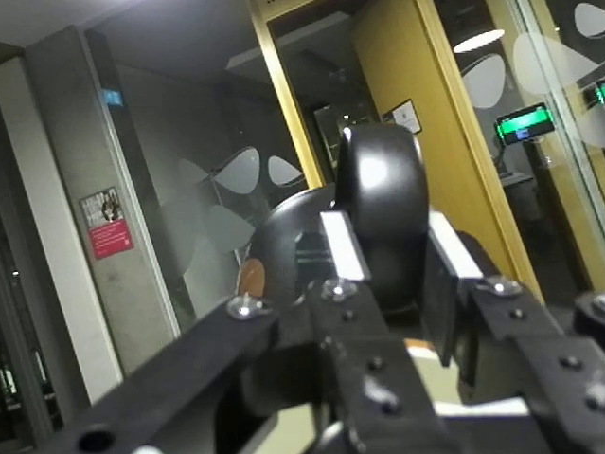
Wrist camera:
How far is it from the point at (399, 242) over to the point at (97, 97) in meters? Leave out the unit.
4.46

How far is it from the point at (504, 5) over to the point at (377, 5) in meters? Leave out the unit.
0.77

How far is it from the point at (67, 159) over to the point at (468, 0) in meters? Leave out the unit.
2.84

Is the point at (513, 20) nearer the camera than the point at (399, 242), or is it the reverse?
point at (399, 242)

Estimate the distance between the camera and the point at (377, 5). In meters, please. Leave out the unit.
4.10

What is the depth value of the point at (97, 97) in meters? Leave out the unit.
4.29

Is the point at (504, 5) less than 1.6 metres away from where the picture was taken?
No.

